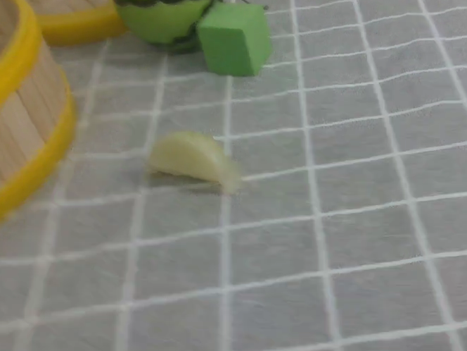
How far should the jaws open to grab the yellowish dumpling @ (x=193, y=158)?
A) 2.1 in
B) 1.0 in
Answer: B
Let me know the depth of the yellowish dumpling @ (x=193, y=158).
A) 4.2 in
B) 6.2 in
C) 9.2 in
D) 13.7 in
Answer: D
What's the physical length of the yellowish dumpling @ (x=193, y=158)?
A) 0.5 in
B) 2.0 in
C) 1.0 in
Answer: B
